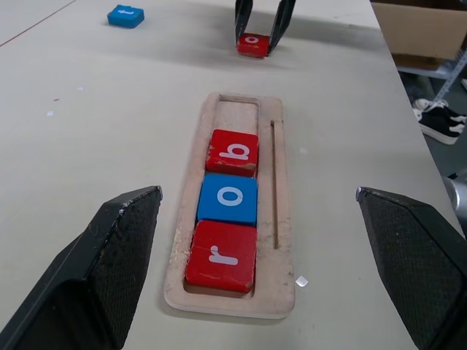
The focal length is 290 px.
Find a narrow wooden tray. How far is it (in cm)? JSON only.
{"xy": [257, 116], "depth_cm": 22.4}
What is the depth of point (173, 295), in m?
0.13
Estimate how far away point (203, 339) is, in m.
0.12
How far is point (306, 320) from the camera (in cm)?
13.2
